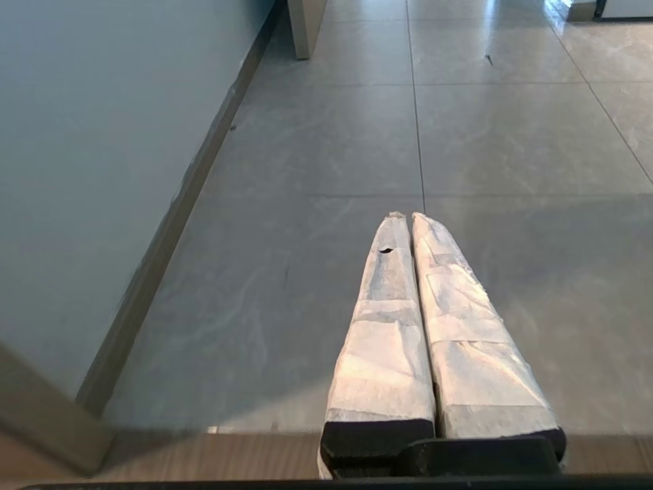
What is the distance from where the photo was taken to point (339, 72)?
167.3 centimetres

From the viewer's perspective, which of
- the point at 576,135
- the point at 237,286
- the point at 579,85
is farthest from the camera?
the point at 579,85

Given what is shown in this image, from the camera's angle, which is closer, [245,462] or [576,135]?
[245,462]

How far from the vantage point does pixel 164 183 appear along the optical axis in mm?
1041

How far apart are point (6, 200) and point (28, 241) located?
0.06 meters

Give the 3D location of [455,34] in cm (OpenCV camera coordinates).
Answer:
(54.8, -89.4, 185.0)

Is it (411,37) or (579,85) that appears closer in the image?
(579,85)

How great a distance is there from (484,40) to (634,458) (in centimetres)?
164.4

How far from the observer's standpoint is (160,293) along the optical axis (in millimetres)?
987

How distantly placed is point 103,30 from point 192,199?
44.3 cm

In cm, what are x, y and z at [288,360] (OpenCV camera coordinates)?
(-7.1, 21.8, 84.6)

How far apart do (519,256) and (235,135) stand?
0.92 m

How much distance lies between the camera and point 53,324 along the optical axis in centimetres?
69.5

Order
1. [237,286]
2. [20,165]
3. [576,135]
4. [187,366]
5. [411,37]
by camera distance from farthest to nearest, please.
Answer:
[411,37] → [576,135] → [237,286] → [187,366] → [20,165]

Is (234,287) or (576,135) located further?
(576,135)

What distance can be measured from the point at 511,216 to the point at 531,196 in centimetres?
10.2

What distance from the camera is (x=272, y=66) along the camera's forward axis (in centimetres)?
175.2

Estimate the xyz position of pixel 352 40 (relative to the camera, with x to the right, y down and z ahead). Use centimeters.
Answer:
(11.0, -86.1, 188.1)

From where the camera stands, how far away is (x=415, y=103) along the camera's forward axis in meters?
1.48

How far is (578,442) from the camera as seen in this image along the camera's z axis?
682 millimetres

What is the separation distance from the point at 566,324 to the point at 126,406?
2.739ft

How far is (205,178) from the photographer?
1.25m

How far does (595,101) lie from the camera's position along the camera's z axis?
1.39 metres
